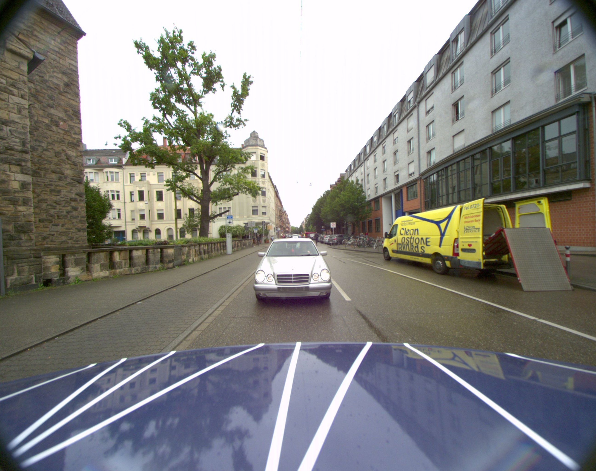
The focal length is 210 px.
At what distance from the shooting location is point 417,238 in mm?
8906

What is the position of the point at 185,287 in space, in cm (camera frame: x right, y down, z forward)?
(-382, 168, 706)

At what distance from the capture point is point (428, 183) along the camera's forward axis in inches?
842

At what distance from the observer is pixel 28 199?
5.94m

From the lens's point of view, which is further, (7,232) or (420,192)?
(420,192)

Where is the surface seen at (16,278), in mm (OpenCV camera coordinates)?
(-7606, 1103, 5625)

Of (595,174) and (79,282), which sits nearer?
(79,282)

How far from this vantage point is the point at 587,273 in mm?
6898

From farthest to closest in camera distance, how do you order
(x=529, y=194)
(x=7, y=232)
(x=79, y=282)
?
(x=529, y=194) → (x=79, y=282) → (x=7, y=232)

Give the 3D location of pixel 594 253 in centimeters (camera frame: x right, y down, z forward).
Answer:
(1387, 74, 981)

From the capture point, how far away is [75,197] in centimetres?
914

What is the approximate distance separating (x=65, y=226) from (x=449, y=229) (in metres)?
15.1

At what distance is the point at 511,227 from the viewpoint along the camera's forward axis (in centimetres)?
685

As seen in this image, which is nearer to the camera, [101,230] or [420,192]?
[101,230]

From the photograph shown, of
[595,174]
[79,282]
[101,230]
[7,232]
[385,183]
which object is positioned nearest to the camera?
[7,232]

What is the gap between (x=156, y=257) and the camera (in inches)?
354

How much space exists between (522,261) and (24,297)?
43.9ft

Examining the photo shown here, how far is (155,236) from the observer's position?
40.6 m

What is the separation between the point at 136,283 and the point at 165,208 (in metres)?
39.4

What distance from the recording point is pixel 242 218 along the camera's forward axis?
40.6 metres

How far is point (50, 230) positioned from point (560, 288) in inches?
668

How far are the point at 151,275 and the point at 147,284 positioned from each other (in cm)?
191

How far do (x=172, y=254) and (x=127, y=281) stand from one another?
2221mm
